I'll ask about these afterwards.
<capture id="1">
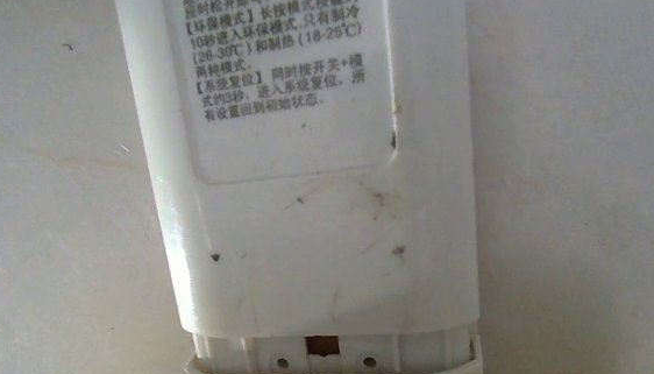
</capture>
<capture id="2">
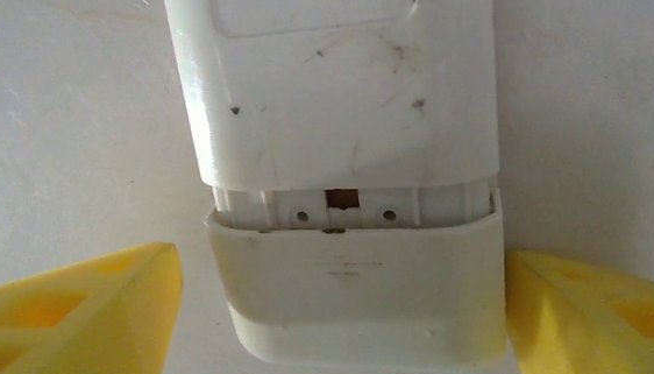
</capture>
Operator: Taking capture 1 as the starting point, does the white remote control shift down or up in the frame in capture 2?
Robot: up
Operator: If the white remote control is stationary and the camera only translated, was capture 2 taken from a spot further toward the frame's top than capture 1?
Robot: no
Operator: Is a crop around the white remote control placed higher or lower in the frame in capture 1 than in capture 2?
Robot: lower
